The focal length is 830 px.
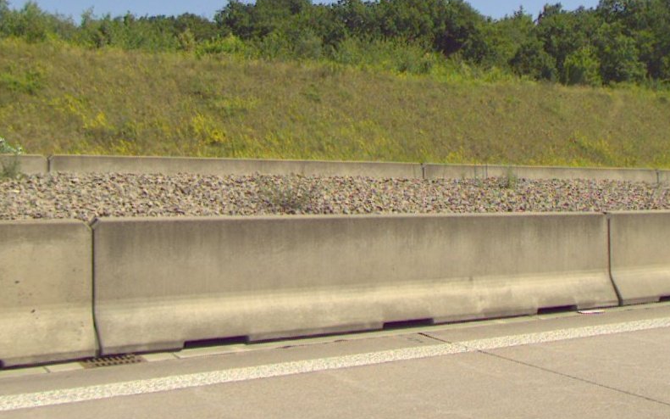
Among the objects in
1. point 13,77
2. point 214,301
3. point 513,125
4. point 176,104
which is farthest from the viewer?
point 513,125

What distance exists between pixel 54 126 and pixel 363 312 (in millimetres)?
25831

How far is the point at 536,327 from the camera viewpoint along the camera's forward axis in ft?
25.8

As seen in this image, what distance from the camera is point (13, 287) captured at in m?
6.13

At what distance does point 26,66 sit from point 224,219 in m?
29.1

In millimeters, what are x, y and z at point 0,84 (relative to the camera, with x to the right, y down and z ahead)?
(-13100, -4674, 31765)

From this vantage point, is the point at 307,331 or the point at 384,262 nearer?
the point at 307,331

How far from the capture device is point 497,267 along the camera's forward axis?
888cm

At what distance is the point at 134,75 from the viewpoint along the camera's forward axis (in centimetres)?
3593

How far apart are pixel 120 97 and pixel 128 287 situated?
29.0 meters

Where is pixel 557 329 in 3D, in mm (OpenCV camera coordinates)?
(2027, 1048, 7841)

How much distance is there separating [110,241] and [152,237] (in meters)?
0.35

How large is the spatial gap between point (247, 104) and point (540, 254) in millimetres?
29223

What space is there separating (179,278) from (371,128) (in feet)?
109

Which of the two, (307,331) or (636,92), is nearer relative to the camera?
(307,331)

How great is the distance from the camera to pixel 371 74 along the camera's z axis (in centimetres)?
4501

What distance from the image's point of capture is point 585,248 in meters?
9.62

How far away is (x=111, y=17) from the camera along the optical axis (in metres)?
65.5

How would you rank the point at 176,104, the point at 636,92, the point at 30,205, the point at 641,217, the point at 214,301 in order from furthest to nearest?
the point at 636,92 > the point at 176,104 > the point at 641,217 > the point at 30,205 > the point at 214,301

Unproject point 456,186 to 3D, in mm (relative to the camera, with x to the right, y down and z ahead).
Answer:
(1721, -331, 12078)

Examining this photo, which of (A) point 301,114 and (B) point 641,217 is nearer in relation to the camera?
(B) point 641,217

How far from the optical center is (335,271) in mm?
7743

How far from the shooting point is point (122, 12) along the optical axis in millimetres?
66128
